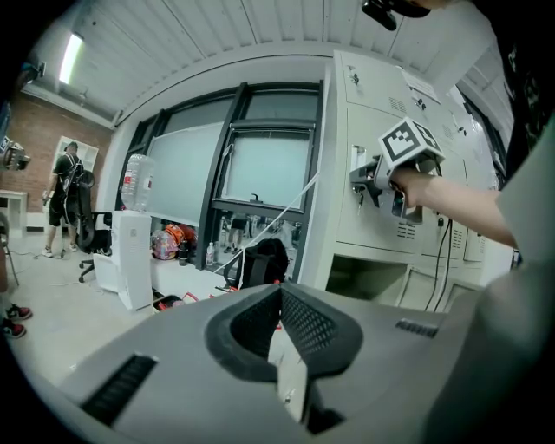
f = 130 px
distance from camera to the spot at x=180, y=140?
138.7 centimeters
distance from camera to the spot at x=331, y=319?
5.7 centimeters
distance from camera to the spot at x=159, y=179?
143.4 centimeters
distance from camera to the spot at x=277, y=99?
123.3 centimeters
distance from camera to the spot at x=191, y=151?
133.4 centimeters
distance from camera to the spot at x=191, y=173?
131.8 centimeters
